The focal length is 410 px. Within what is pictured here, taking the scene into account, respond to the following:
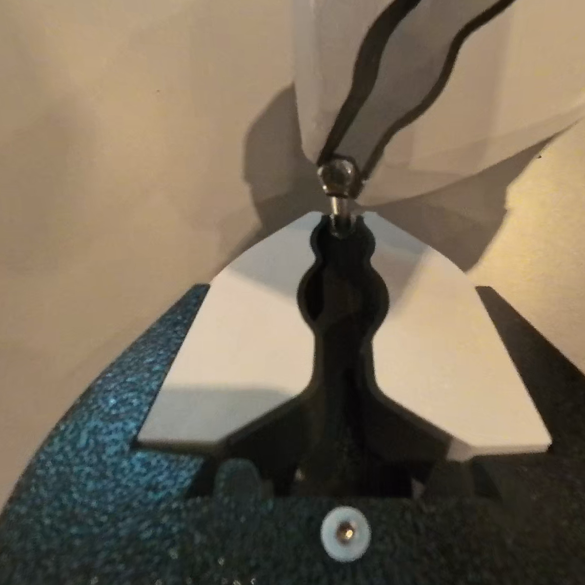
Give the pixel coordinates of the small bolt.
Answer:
(339,199)

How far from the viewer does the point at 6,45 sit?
0.563 feet

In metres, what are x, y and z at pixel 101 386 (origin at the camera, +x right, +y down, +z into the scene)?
(-0.032, 0.015, 0.078)

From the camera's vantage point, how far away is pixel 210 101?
0.157 meters

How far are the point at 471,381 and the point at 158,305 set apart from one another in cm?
11.1

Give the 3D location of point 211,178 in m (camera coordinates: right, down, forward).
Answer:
(-0.029, -0.044, 0.154)

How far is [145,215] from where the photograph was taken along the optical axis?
15.5cm

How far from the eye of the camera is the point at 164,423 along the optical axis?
7.2 cm

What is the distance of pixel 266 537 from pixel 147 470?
0.072 feet

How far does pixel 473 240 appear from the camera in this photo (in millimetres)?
138

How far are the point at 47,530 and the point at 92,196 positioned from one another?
0.125 m

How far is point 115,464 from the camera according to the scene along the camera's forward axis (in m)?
0.067

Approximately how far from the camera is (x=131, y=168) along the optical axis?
0.158 meters

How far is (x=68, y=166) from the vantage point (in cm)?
16.2
